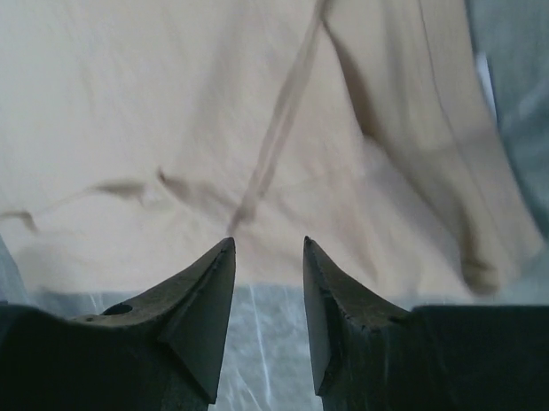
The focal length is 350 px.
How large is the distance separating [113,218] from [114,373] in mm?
342

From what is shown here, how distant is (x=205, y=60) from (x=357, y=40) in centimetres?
10.3

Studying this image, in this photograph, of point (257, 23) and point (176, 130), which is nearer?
point (257, 23)

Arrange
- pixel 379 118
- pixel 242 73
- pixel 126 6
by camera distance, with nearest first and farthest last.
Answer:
pixel 379 118 < pixel 242 73 < pixel 126 6

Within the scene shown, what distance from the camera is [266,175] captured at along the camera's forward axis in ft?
0.786

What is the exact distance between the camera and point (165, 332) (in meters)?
0.065

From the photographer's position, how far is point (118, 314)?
72 mm

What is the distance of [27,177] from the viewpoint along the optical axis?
43.2cm

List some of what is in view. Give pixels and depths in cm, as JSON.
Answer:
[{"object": "cloth", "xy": [255, 125], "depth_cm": 22.8}]

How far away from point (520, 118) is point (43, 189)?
1.555ft

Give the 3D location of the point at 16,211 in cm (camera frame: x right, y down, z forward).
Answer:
(-36.3, 0.8, 49.1)

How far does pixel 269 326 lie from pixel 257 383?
87mm

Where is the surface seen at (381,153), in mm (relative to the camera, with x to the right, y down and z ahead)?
(60, -29, 192)

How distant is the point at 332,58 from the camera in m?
0.186

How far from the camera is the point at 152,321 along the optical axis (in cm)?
6.3

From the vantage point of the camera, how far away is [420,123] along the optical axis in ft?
0.577

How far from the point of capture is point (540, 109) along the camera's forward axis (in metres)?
0.148

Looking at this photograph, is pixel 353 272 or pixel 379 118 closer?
pixel 379 118
